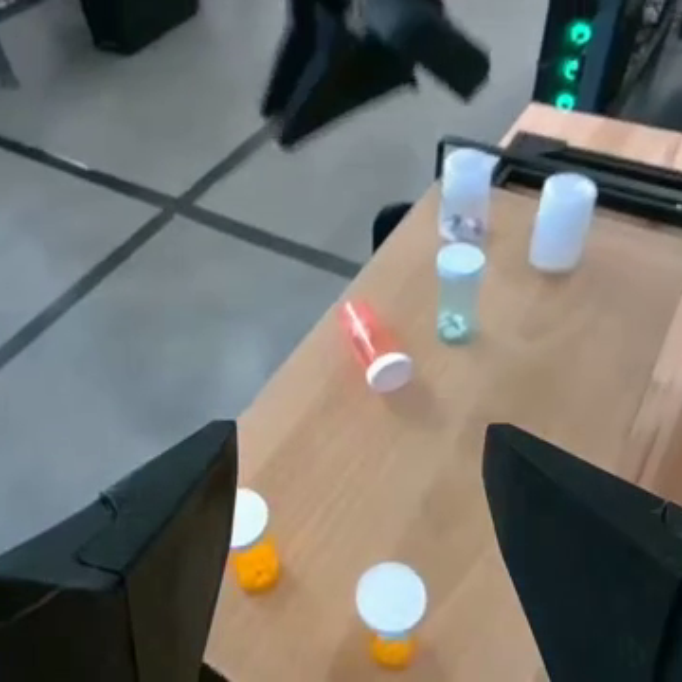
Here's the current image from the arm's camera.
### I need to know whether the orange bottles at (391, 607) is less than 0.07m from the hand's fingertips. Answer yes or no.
No.

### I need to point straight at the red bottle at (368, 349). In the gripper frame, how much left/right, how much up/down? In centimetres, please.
2.1 right / 7.8 down

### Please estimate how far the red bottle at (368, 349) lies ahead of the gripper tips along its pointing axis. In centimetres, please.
26.5

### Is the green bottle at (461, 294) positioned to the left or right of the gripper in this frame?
right

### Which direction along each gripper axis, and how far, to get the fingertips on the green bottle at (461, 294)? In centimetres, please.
7.4 right / 4.0 down / 25.5 forward

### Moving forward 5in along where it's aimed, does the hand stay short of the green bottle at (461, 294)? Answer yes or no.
Yes.

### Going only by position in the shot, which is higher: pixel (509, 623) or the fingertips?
The fingertips.

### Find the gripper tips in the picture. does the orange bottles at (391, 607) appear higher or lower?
Lower.

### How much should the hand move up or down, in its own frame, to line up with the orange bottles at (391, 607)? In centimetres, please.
11.4 down

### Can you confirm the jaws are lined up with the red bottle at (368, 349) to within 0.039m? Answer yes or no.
No.

